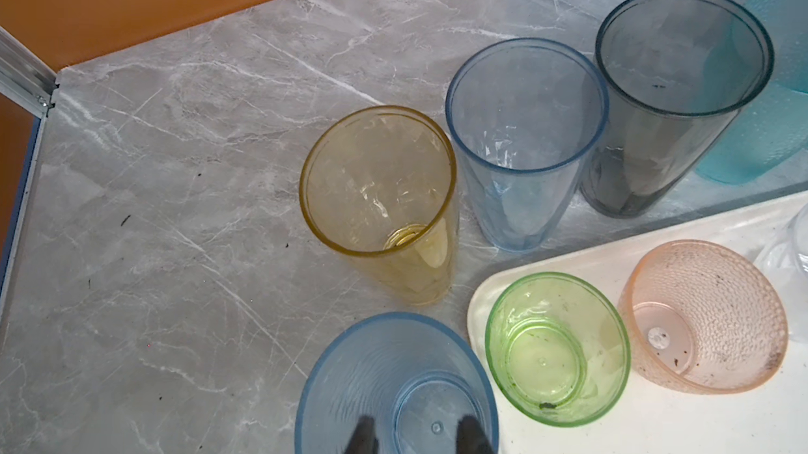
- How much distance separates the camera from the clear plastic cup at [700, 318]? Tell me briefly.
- The clear plastic cup at [700, 318] is at a depth of 28.2cm.
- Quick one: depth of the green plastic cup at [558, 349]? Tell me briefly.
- The estimated depth of the green plastic cup at [558, 349] from the camera is 29.7cm.
